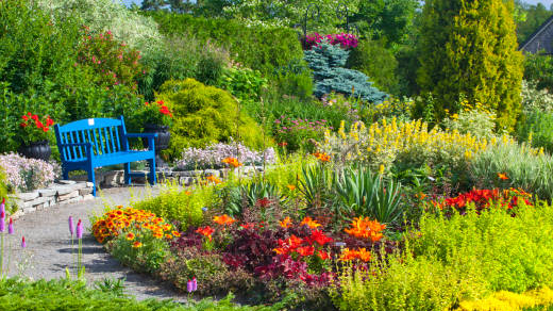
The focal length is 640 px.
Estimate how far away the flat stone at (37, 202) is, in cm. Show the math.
Endpoints: (24, 204), (49, 197)
Actual span ~ 32.2 cm
Span in the image = sqrt((49 - 24)**2 + (204 - 197)**2) = 26 px
Distance = focal length * actual span / span in the image = 640 * 32.2 / 26 = 792.6 cm
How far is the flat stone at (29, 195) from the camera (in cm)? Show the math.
Endpoints: (17, 197), (38, 194)
Actual span ~ 26.7 cm
Span in the image = sqrt((38 - 17)**2 + (197 - 194)**2) = 21 px
Distance = focal length * actual span / span in the image = 640 * 26.7 / 21 = 813.7 cm
